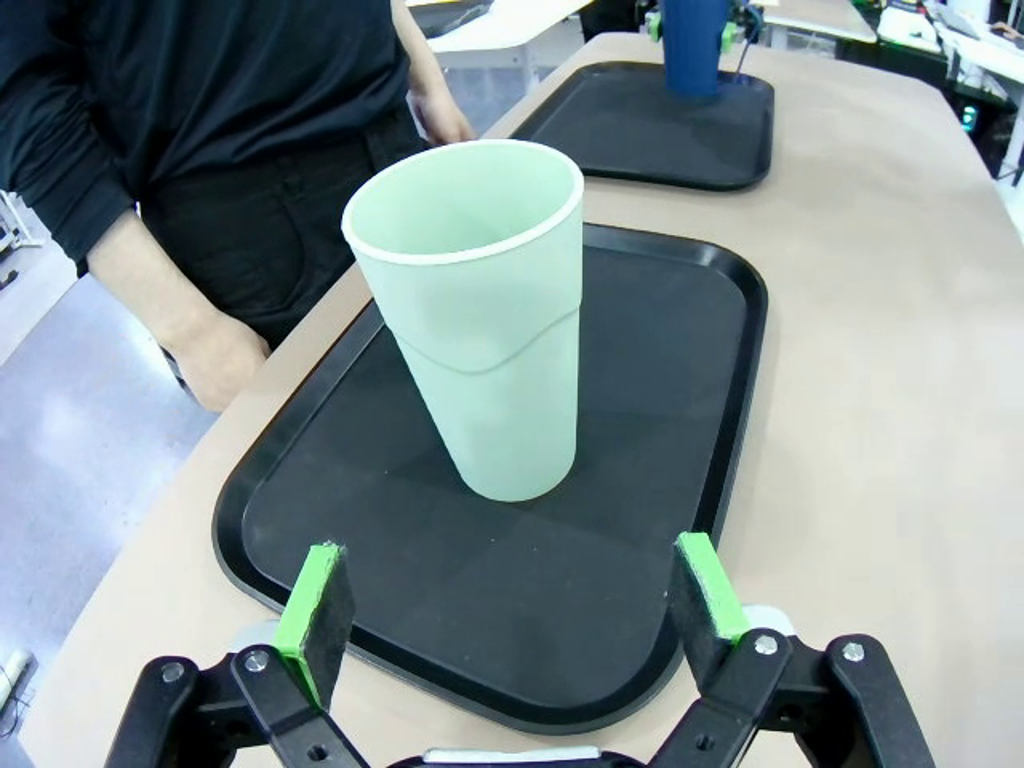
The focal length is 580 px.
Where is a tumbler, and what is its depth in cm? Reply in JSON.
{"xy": [476, 314], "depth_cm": 18.8}
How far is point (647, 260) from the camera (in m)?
0.413
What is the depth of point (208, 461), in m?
0.345
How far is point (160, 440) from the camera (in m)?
1.648
